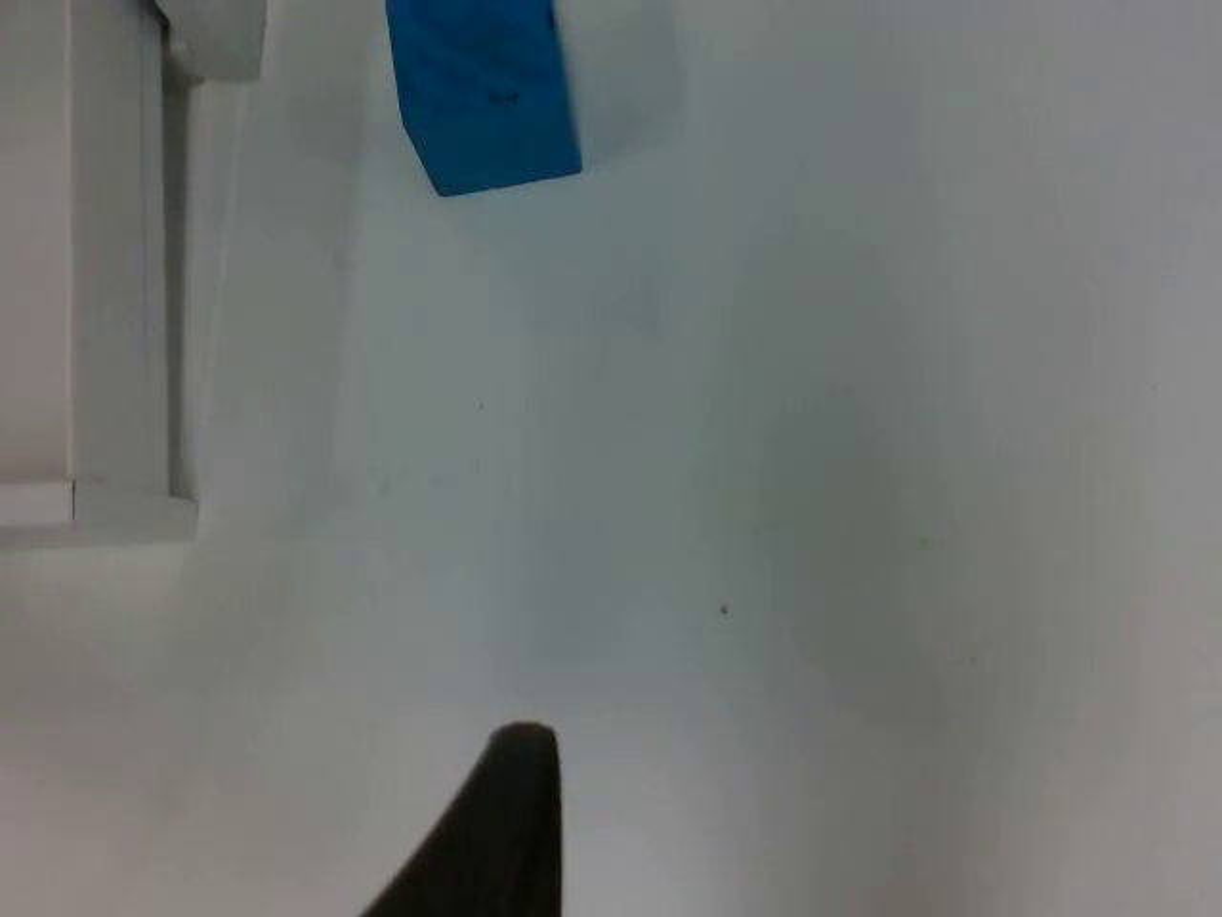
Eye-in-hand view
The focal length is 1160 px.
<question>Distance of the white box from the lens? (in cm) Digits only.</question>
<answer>32.5</answer>
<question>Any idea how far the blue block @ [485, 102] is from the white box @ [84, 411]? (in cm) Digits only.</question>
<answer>14.4</answer>
